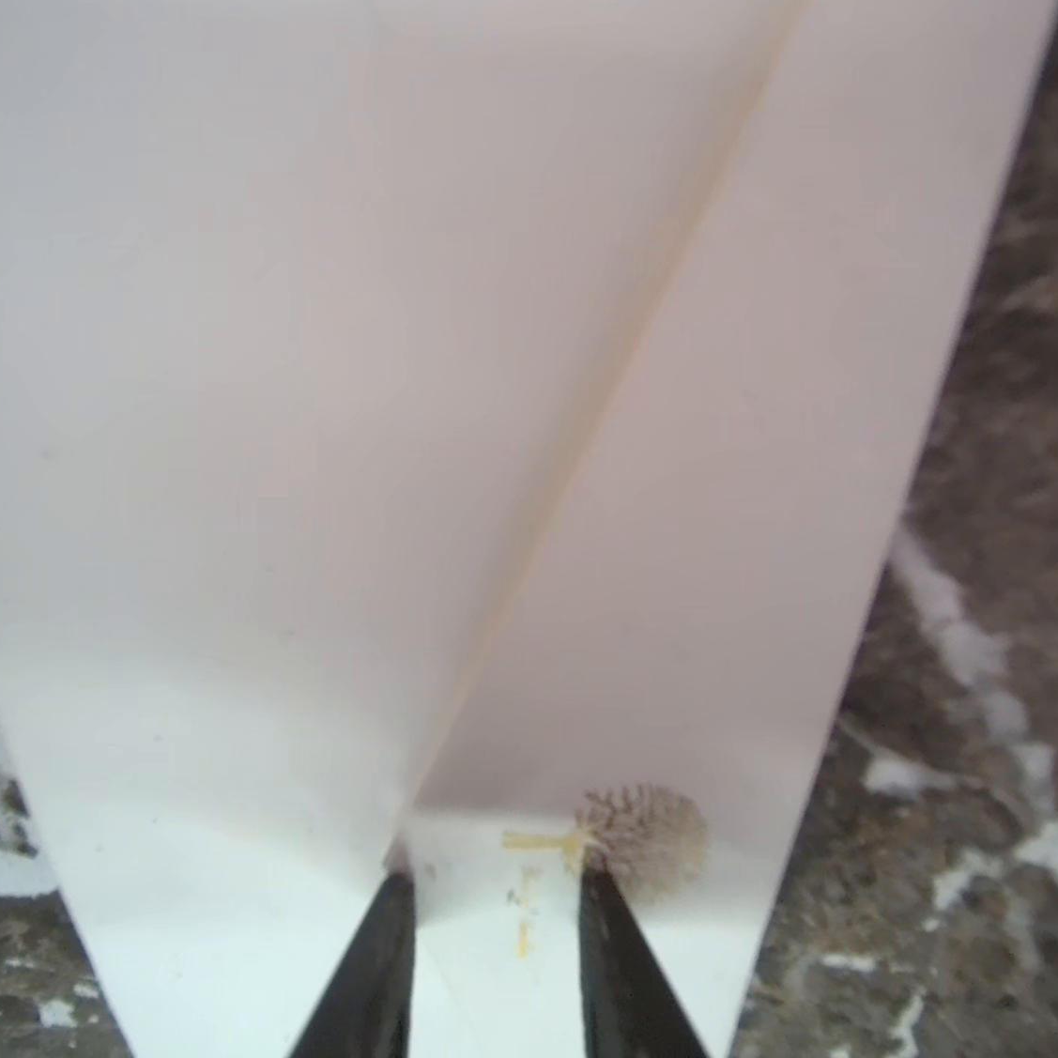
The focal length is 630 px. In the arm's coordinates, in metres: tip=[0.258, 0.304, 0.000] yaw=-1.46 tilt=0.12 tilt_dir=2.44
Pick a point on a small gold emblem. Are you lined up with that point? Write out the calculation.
Small gold emblem: at (645, 838)
Going straight down, the gripper lands at: (485, 857)
Gap right in the picture ≈ 0.023 m
Gap up in the picture ≈ 0.007 m
Picture right, in the arm's axes = (cos(yaw), sin(yaw)) = (cos(-1.46), sin(-1.46)) = (0.111, -0.994)
Picture up, in the arm's axes = (-sin(yaw), cos(yaw)) = (0.994, 0.111)
Move = gap right × picture right + gap up × picture up = 0.023 × (0.111, -0.994) + 0.007 × (0.994, 0.111) = (0.010, -0.022) m
Target = tip + move = (0.258, 0.304) + (0.010, -0.022) = (0.268, 0.282) m
Length of the move = √(0.010² + (-0.022)²) = 0.024 m
Lined up (within 0.02 m)? 0.024 ≥ 0.02, so no
